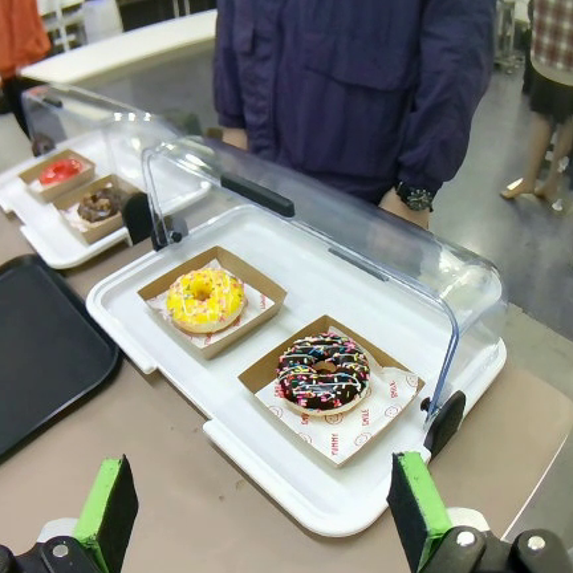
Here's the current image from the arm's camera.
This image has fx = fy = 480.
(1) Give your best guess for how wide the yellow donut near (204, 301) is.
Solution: I'd put it at 0.097 m.
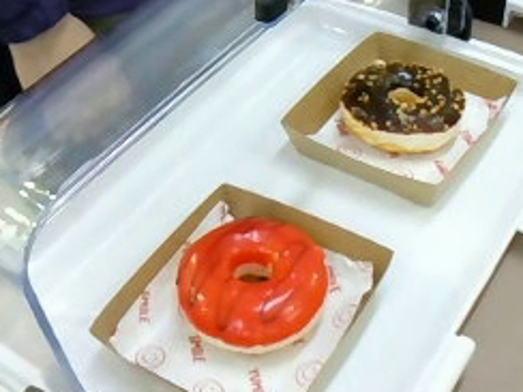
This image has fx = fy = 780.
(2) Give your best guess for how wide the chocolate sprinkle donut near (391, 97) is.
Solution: I'd put it at 0.092 m.
